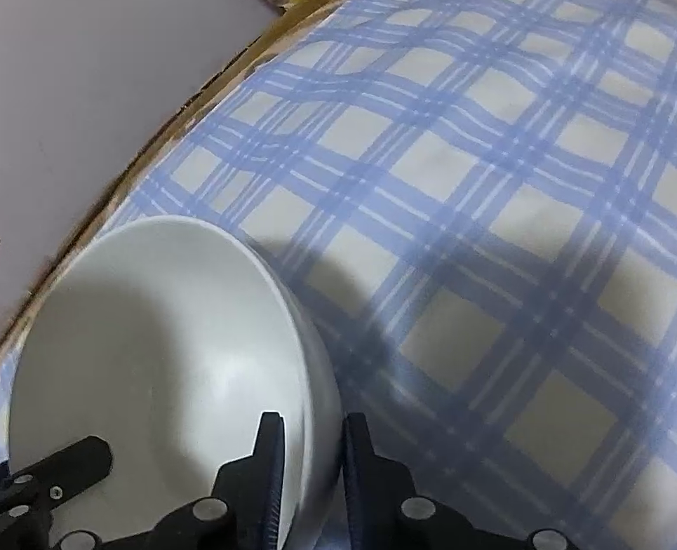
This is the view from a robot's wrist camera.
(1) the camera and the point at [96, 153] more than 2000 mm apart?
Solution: no
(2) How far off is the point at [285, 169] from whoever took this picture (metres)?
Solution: ~0.215 m
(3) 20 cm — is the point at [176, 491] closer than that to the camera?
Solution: yes
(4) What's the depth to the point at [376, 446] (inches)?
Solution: ~5.4 in
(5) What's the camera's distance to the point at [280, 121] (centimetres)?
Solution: ~24.3 cm
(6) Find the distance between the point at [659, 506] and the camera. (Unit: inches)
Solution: ~3.8 in
